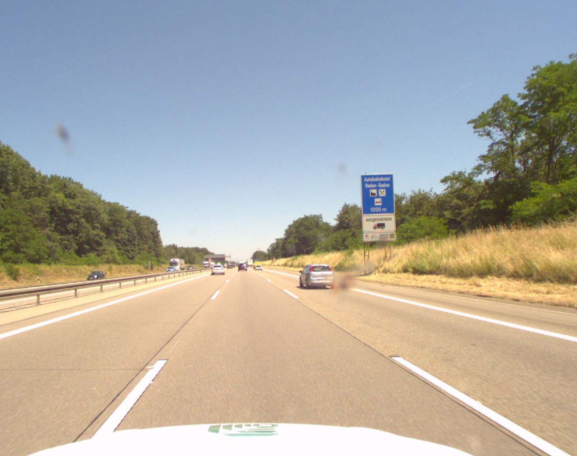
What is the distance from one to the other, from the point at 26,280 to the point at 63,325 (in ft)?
168

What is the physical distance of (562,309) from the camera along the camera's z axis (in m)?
13.9

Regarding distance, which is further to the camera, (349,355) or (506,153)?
(506,153)

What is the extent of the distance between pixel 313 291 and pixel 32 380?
18393 millimetres

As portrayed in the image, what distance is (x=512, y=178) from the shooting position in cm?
4518

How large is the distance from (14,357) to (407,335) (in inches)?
292

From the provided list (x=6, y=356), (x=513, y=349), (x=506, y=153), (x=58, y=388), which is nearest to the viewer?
(x=58, y=388)

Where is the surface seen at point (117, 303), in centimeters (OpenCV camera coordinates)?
(-690, 298, 1644)

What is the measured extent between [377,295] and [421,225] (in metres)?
45.3

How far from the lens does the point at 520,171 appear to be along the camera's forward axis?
56.3 m

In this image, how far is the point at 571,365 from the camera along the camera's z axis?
21.3 ft

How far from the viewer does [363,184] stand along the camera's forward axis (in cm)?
4012

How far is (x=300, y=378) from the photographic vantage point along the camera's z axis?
559 centimetres

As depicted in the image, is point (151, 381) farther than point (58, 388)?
Yes

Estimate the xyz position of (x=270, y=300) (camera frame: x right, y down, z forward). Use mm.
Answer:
(-840, 2942, 17448)

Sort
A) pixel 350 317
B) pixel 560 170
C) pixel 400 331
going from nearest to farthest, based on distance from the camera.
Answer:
1. pixel 400 331
2. pixel 350 317
3. pixel 560 170

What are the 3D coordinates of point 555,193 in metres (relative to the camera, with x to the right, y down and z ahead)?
(21.68, -2.61, 38.97)

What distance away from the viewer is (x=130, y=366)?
19.9ft

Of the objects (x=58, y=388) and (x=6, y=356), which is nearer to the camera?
(x=58, y=388)

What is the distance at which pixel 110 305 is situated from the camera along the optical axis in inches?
615

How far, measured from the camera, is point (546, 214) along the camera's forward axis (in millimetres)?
35953

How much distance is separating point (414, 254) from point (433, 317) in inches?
933

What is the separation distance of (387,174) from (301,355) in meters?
35.1
